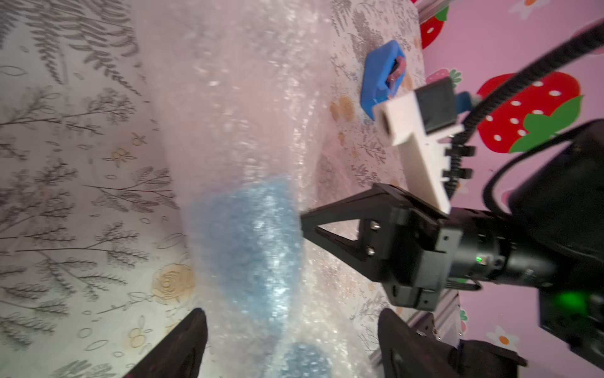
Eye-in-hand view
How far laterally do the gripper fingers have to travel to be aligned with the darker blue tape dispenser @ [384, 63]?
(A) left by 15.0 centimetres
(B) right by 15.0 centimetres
B
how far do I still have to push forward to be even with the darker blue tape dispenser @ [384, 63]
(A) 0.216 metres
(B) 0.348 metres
B
